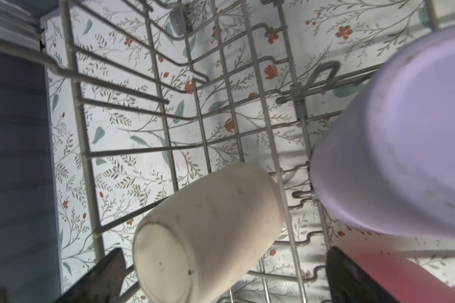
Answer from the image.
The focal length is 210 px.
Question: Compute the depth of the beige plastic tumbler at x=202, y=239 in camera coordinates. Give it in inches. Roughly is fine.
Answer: 4 in.

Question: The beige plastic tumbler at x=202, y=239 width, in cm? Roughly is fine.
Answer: 6 cm.

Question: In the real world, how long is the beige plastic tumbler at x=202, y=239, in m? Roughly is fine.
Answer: 0.11 m.

